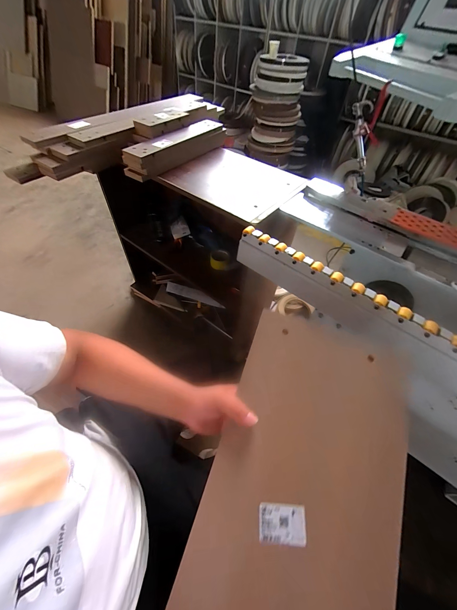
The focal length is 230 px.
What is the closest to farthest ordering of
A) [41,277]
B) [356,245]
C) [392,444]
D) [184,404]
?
[184,404], [392,444], [356,245], [41,277]

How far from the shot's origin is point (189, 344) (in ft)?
4.57

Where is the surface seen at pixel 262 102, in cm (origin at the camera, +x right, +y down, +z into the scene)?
(31.9, -188.4, 218.6)

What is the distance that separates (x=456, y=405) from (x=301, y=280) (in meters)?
0.64

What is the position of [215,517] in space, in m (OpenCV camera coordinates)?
(-0.025, 0.394, 0.435)

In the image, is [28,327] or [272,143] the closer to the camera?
[28,327]

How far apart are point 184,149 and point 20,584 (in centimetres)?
97.0

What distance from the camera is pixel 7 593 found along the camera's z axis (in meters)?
0.17

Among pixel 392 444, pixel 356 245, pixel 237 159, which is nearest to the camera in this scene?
pixel 392 444

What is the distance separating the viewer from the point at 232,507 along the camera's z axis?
17.65 inches

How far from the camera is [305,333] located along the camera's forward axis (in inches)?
22.64

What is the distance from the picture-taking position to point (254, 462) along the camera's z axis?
19.75 inches

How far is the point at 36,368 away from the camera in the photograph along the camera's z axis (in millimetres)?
297

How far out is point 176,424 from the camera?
0.58 meters

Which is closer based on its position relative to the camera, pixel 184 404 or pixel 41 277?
pixel 184 404

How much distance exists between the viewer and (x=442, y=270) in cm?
57.8

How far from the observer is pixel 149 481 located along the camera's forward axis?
510mm

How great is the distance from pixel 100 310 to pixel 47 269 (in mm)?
565

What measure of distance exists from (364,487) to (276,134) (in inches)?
105.95

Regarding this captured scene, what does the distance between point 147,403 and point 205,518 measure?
24.1cm

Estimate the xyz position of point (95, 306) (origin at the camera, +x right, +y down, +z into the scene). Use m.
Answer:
(-0.890, 0.010, 1.564)

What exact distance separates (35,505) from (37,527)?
0.057 feet

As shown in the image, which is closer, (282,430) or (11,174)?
(282,430)
